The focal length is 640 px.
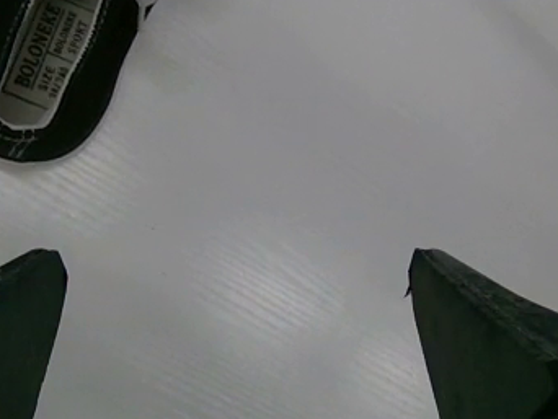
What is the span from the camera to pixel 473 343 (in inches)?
4.38

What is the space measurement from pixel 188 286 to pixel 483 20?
23.0 cm

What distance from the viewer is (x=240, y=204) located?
318mm

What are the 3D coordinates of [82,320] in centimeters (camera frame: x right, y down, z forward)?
(-9.0, 5.1, 29.0)

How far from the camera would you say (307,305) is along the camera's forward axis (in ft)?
1.083

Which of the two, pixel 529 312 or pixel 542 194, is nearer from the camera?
pixel 529 312

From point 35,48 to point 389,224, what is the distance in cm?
19.8

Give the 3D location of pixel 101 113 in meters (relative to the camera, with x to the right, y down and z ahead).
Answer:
(-0.076, -0.041, 0.270)

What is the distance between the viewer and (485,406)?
0.107 m

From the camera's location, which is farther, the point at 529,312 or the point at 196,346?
the point at 196,346

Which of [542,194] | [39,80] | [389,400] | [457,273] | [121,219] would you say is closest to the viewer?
[457,273]

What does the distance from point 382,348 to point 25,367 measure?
0.247m

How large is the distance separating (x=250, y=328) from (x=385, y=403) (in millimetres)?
88

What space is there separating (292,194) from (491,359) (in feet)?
0.753

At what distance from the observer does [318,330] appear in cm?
33.2

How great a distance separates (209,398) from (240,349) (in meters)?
0.028

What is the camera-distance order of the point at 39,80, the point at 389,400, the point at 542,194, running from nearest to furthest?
the point at 39,80 → the point at 389,400 → the point at 542,194

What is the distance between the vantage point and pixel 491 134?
374mm

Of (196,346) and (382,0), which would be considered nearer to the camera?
(196,346)

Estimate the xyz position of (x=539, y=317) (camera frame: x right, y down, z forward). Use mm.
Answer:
(41, 17, 101)

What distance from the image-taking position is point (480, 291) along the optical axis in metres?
0.114

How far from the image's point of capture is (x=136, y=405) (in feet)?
0.977

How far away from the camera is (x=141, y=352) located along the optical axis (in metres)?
0.299
